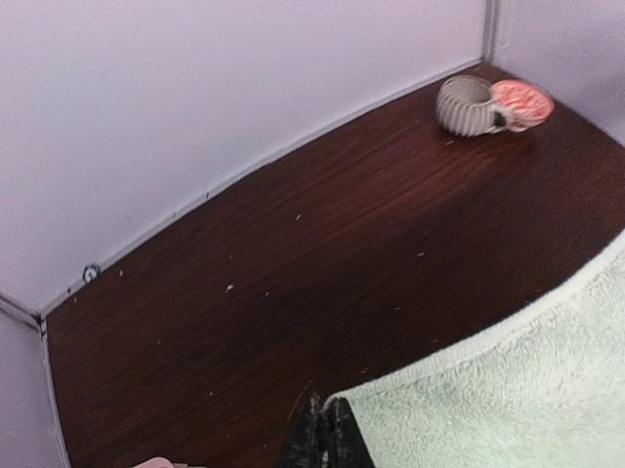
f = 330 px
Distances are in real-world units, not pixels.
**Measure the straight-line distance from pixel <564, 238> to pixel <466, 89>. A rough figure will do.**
30 cm

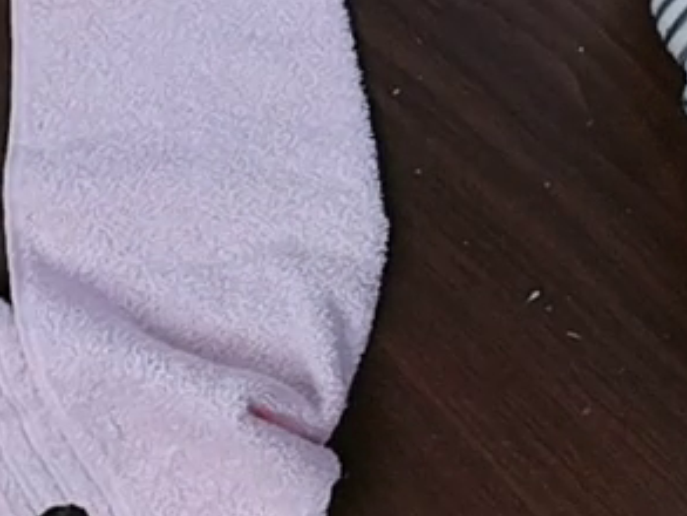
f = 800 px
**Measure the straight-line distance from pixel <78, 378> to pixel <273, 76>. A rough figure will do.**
15 cm

